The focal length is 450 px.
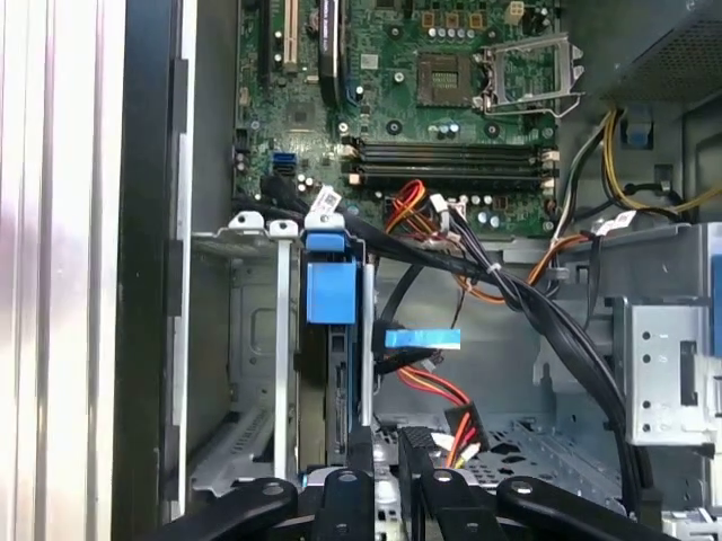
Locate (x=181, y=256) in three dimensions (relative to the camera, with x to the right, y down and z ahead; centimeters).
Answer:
(-7.3, -0.8, 18.4)

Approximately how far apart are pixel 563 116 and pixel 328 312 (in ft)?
0.893

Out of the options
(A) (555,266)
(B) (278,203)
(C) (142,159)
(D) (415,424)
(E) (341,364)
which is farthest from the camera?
(D) (415,424)

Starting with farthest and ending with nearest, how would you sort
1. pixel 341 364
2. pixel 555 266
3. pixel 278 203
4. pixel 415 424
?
pixel 415 424 > pixel 555 266 > pixel 278 203 > pixel 341 364

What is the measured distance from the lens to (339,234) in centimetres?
19.5

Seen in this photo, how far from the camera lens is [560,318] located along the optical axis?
0.261 metres

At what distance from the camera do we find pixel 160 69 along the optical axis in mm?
180

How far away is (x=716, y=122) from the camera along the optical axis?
32.8cm

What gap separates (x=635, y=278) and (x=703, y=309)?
0.171 ft

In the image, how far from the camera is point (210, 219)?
0.886 feet

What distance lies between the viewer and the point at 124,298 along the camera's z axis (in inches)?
6.98

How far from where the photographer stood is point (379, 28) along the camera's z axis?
0.343 meters

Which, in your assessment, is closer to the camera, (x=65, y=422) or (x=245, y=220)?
(x=245, y=220)

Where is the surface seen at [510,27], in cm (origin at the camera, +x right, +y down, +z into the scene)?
(11.8, -19.2, 34.4)

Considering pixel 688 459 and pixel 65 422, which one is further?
pixel 65 422

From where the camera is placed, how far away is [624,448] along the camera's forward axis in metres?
0.214

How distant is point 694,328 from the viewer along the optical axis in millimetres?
194

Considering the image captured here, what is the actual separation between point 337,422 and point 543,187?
0.233 meters

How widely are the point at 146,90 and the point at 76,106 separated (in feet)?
0.758

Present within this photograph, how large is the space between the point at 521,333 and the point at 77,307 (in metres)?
0.352

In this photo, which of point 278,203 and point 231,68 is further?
point 231,68

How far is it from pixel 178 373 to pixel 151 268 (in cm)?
4.4

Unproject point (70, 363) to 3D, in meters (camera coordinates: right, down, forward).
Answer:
(-0.227, 0.069, 0.349)
